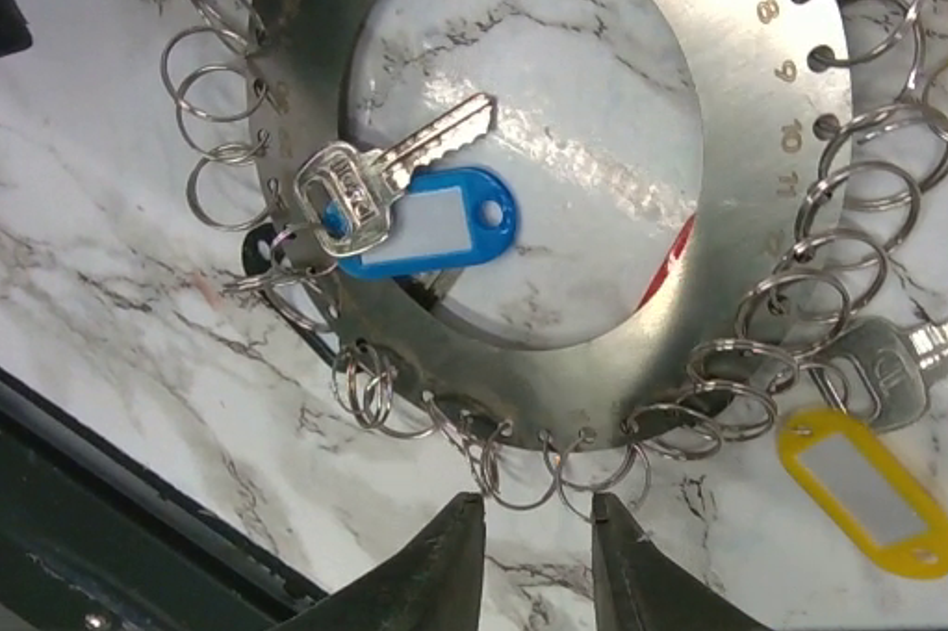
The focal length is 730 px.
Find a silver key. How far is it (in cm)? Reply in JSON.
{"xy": [896, 360], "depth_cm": 14.9}
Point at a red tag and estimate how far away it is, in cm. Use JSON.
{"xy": [685, 232], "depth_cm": 15.4}
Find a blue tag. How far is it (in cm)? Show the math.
Pixel: (455, 205)
Edges: (418, 175), (434, 270)
Apparent span = √((434 − 418)² + (270 − 175)²) = 96 px
True span ≈ 2.2 cm
Depth = focal length × true span ÷ apparent span = 730 × 2.2 ÷ 96 = 16.7 cm
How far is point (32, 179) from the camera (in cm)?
22.3
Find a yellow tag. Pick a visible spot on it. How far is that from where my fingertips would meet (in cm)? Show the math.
Where the fingertips would meet: at (535, 508), depth ≈ 14.9 cm
Yellow tag: at (843, 464), depth ≈ 16.3 cm
Forward = object depth − fingertip depth = 16.3 − 14.9 = 1.4 cm
Right of the fingertips ≈ 6.8 cm
Down from the fingertips ≈ -0.8 cm
Total distance = √(forward² + right² + down²) = √(1.4² + 6.8² + (-0.8)²) = 7.0 cm
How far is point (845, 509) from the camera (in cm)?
16.9
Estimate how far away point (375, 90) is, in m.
0.167
